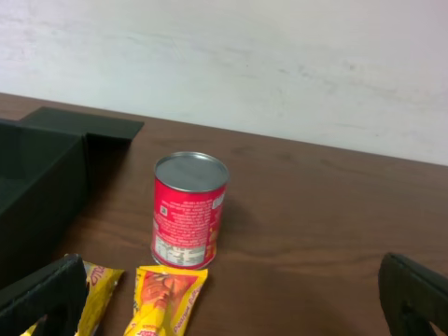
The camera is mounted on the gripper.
Question: If the robot must leave behind whichever item appears nearer the bottom of the photo, which of the red can at (189, 210) or the yellow packets at (165, 299) does it take?
Answer: the red can

Question: Taking the top-left corner as the origin, which would have the minimum y pixel coordinate, the red can at (189, 210) or the yellow packets at (165, 299)?
Answer: the red can

